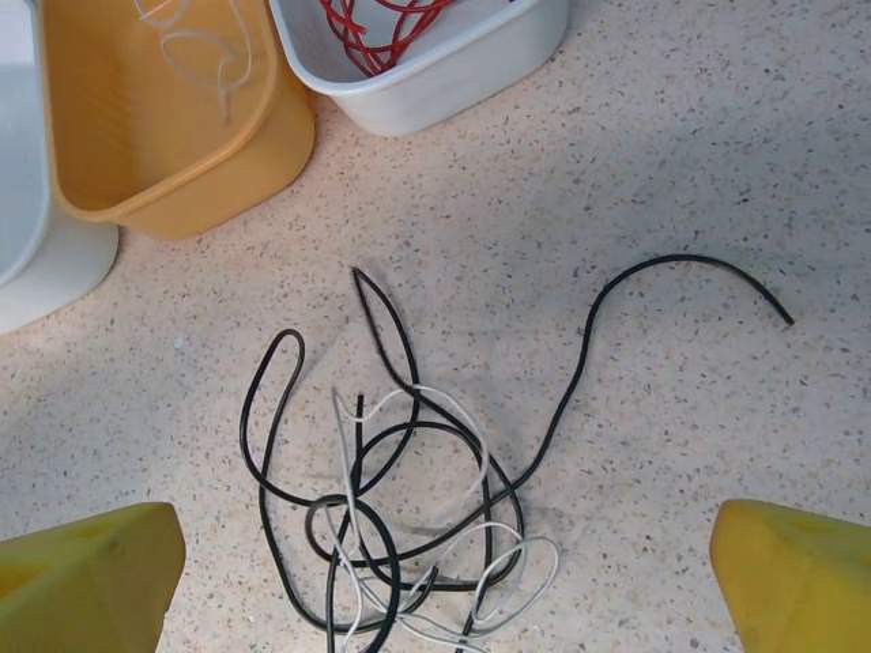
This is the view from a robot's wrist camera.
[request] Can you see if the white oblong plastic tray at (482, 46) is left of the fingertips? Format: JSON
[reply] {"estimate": false}
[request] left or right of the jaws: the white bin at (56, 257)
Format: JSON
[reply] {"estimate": "left"}
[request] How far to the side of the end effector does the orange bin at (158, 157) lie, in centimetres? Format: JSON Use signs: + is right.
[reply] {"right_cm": -20.7}
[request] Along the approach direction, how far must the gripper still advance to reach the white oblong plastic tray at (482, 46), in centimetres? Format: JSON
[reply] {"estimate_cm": 23.3}
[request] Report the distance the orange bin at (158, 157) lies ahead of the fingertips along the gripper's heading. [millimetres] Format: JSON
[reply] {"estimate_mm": 335}
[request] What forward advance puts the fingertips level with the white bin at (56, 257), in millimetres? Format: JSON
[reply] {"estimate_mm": 251}
